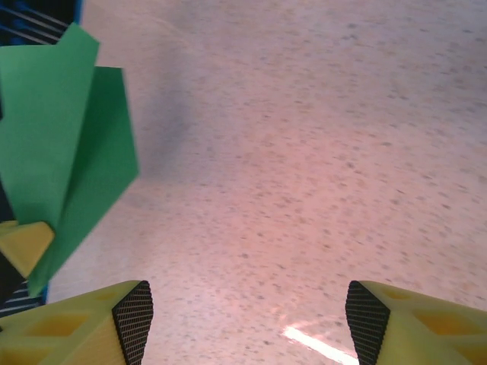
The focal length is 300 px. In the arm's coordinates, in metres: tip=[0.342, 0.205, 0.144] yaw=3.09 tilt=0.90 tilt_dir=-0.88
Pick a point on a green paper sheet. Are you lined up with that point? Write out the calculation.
Green paper sheet: pixel (68, 160)
Spot straight below the gripper: (383, 260)
Error right in the picture: about -0.182 m
Error up in the picture: about 0.076 m
Picture right, in the arm's axes = (cos(yaw), sin(yaw)) = (cos(3.09), sin(3.09)) = (-0.999, 0.052)
Picture up, in the arm's axes = (-sin(yaw), cos(yaw)) = (-0.052, -0.999)
Move = error right * picture right + error up * picture up = -0.182 * (-0.999, 0.052) + 0.076 * (-0.052, -0.999) = (0.178, -0.085) m
New position = tip + move = (0.342, 0.205) + (0.178, -0.085) = (0.520, 0.120) m
Length of the move = sqrt(0.178^2 + (-0.085)^2) = 0.197 m
Lined up (within 0.02 m)? 0.197 >= 0.02, so no
